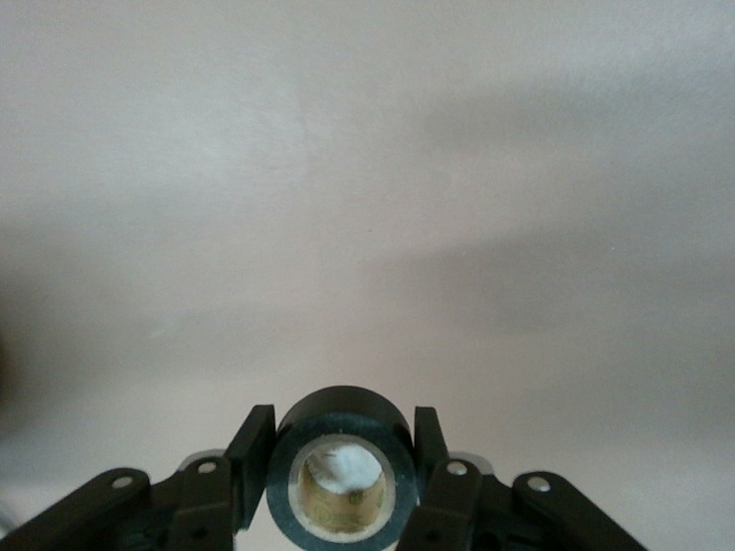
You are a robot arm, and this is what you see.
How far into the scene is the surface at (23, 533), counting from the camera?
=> 9 cm.
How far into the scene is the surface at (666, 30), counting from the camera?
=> 25 cm.
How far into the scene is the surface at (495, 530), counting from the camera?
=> 10 cm.
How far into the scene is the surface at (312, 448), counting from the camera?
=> 14 cm.
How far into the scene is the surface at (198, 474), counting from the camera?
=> 11 cm.
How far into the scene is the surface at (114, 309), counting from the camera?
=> 33 cm.
